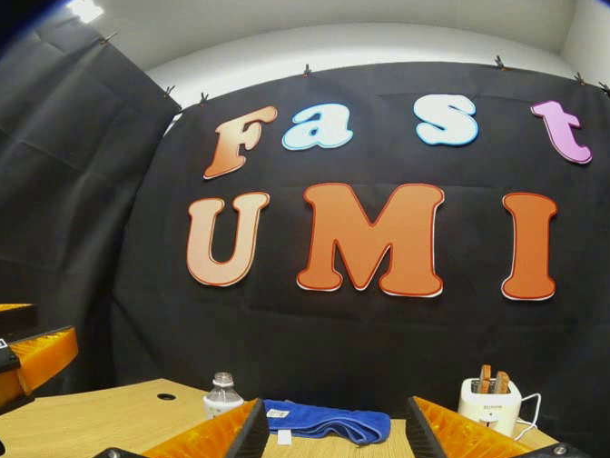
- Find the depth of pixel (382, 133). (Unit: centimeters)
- Approximately 79.5 cm
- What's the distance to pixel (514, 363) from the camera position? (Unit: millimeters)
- Approximately 466 mm
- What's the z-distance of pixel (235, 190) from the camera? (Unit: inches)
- Approximately 35.3 in
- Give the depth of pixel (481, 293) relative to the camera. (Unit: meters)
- Approximately 0.546 m
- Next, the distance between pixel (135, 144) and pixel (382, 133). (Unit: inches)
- Approximately 40.8 in
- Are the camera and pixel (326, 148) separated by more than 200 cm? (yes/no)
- No
